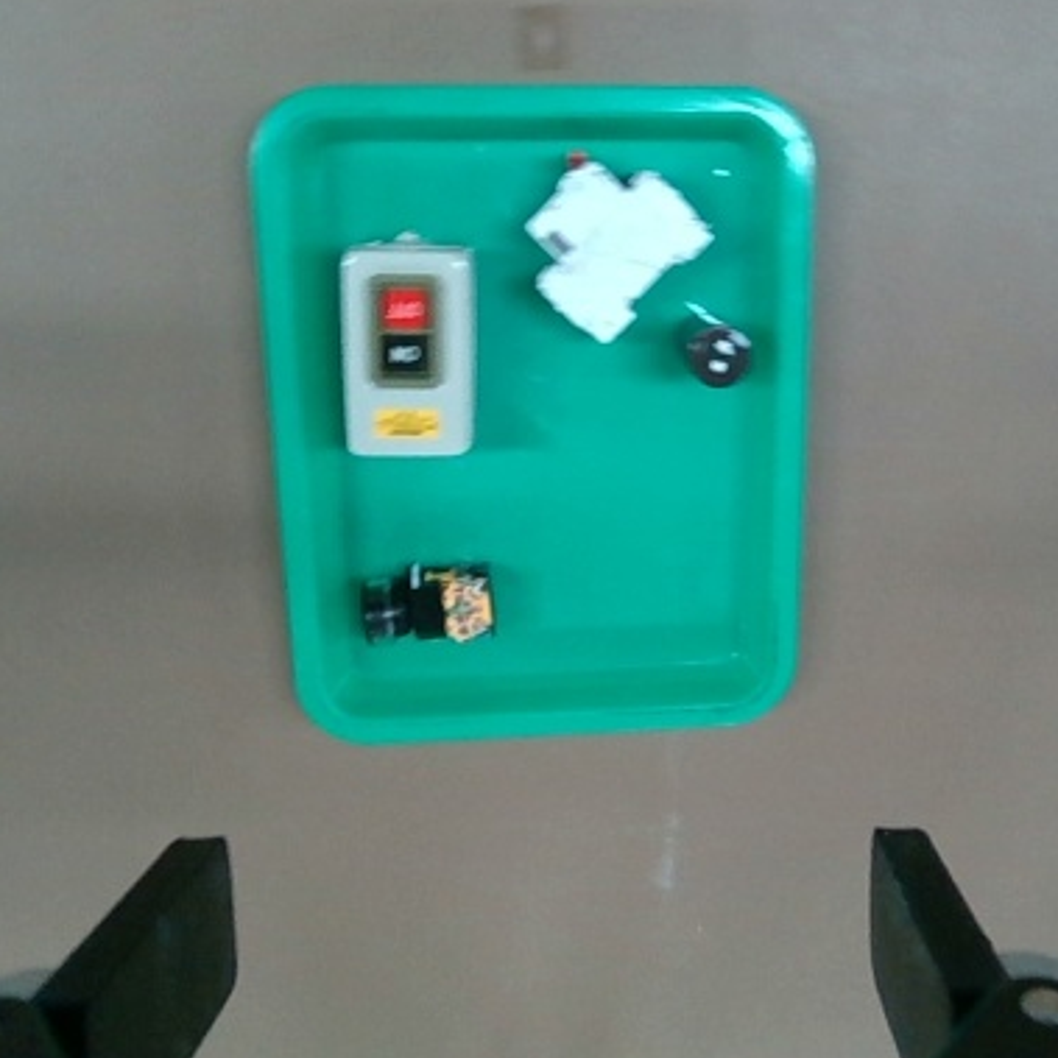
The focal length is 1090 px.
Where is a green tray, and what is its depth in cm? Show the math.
Position in the image: (755, 266)
Edges: (533, 87), (533, 735)
Size in pixels = 735 − 87 = 648 px
Real size ≈ 33.4 cm
Depth = focal length × real size / size in pixels = 1090 × 33.4 / 648 = 56.2 cm
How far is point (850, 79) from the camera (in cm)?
54.0
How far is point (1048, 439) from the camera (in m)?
0.596
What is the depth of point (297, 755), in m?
0.600
